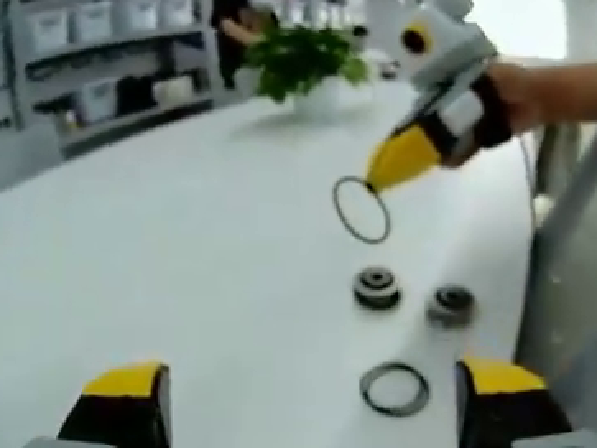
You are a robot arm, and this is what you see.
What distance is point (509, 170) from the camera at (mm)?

approximately 533 millimetres

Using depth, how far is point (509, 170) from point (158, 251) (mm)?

approximately 571 millimetres

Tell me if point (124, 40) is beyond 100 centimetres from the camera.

yes

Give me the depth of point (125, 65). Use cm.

approximately 234.2 centimetres

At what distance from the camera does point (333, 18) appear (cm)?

approximately 363.8 centimetres

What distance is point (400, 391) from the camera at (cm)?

approximately 21.5 centimetres

